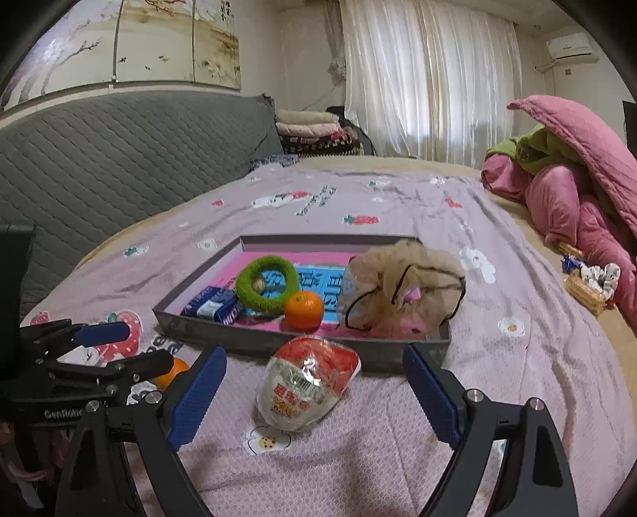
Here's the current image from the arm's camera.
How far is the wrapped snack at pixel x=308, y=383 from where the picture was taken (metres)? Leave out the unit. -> 0.141
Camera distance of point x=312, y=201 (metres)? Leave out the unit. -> 0.621
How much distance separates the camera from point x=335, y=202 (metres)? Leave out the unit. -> 0.606
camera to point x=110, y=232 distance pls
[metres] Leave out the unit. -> 0.572
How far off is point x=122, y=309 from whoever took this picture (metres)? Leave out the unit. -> 0.284
